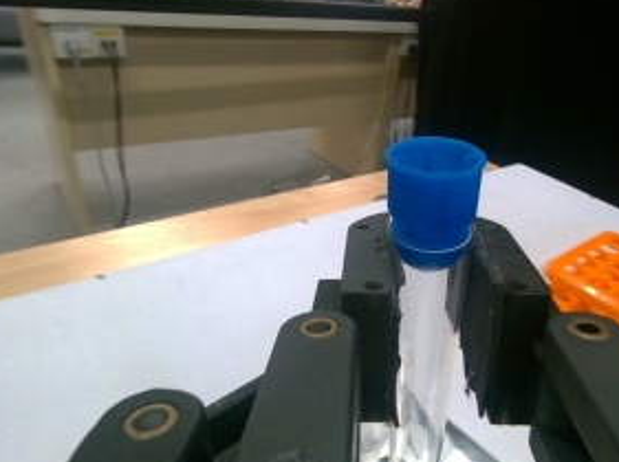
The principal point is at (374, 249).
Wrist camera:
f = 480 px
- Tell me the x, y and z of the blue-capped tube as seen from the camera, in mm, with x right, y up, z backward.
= (13, 13, -86)
